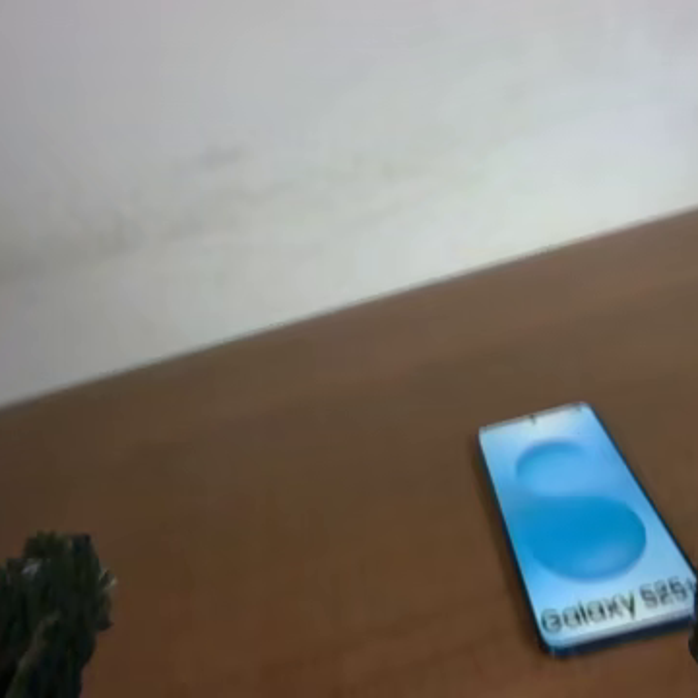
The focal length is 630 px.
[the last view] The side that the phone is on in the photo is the right.
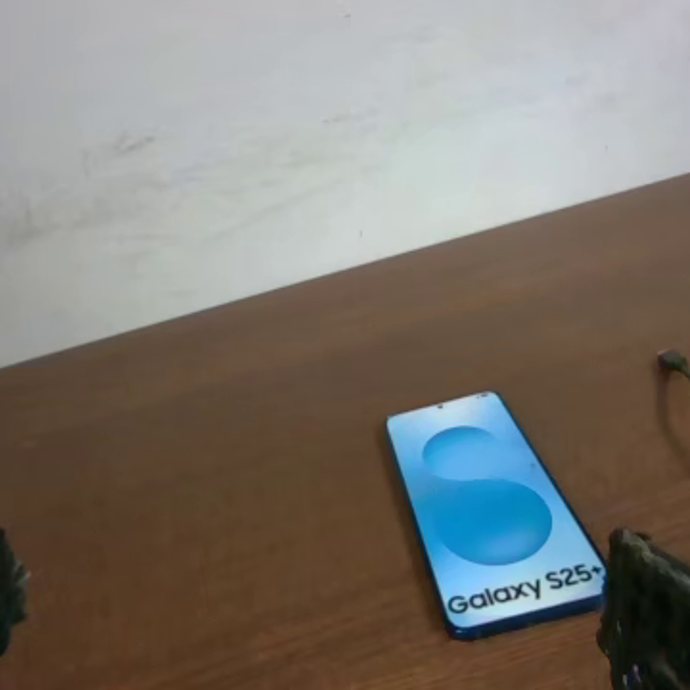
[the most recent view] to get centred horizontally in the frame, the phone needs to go left.
